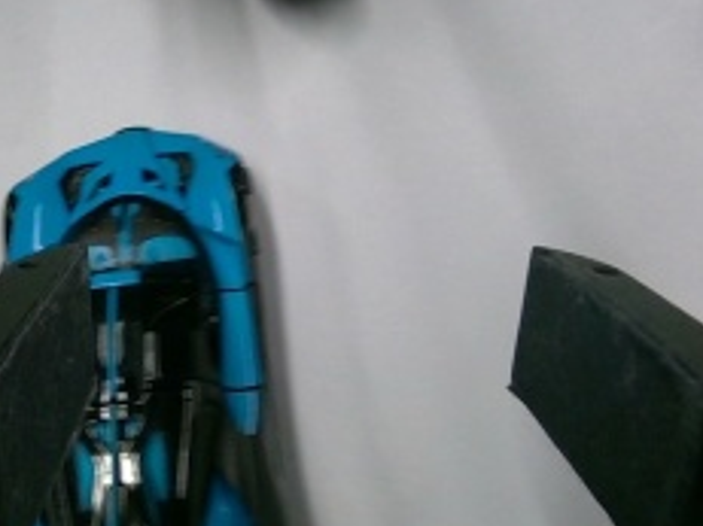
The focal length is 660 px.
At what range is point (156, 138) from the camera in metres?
0.187

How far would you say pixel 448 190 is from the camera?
0.667 ft

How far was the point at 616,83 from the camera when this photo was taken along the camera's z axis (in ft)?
0.741

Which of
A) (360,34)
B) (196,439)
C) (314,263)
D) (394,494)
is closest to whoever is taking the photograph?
(196,439)

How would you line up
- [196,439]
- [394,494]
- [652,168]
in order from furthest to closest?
1. [652,168]
2. [394,494]
3. [196,439]

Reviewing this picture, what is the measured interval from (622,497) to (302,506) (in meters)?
0.090

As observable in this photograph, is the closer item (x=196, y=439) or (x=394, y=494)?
(x=196, y=439)

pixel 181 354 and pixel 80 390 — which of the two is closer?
pixel 80 390

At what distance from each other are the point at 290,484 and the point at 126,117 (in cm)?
12.9

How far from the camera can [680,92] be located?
0.225m

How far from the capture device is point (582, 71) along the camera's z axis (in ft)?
0.748

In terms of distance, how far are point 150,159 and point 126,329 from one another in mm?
56

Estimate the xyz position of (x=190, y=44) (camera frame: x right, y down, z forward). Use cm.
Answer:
(-5.8, -7.9, 22.9)

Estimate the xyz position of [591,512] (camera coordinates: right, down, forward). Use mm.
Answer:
(53, 56, 162)

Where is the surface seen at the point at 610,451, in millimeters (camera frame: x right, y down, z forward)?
(31, 23, 87)

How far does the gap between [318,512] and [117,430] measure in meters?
0.053

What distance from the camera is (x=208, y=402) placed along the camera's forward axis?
141mm

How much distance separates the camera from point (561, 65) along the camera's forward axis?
22.9cm

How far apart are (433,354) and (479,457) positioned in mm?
27

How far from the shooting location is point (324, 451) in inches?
6.48

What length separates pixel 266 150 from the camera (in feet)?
0.681

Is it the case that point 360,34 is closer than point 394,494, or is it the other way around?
point 394,494

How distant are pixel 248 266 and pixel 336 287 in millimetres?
31
